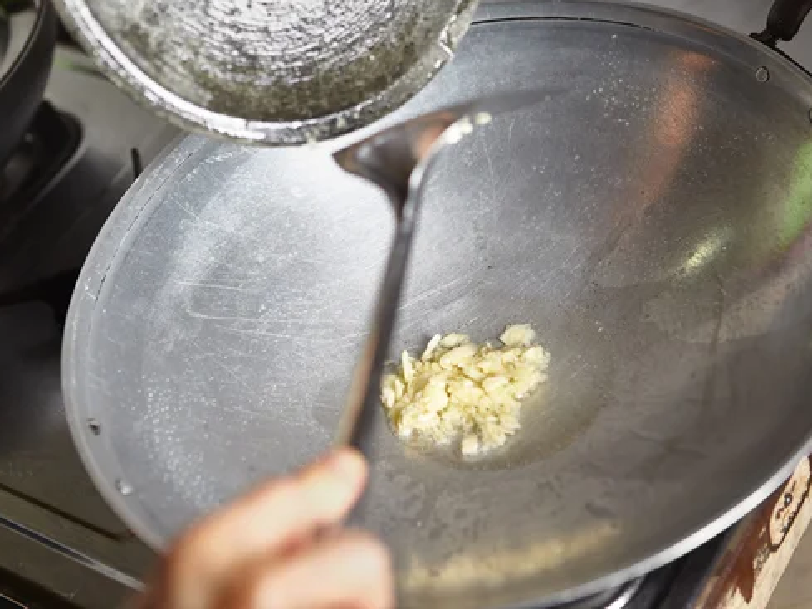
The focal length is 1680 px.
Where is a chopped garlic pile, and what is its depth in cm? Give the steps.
Location: (465, 389)
Endpoints: (387, 415), (548, 360)
Size in the image = sqrt((548 - 387)^2 + (415 - 360)^2) = 170 px
Actual size: about 8.3 cm
Depth = focal length * actual size / size in the image = 1680 * 8.3 / 170 = 82.0 cm
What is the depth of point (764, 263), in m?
0.79
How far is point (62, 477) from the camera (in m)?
0.82
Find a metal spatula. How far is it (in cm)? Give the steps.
Location: (404, 190)
Endpoints: (337, 445), (440, 110)
Size in the image = sqrt((440 - 337)^2 + (445 - 110)^2) = 350 px
Actual size: about 16.7 cm
Depth = focal length * actual size / size in the image = 1680 * 16.7 / 350 = 80.2 cm
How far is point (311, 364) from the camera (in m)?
0.84
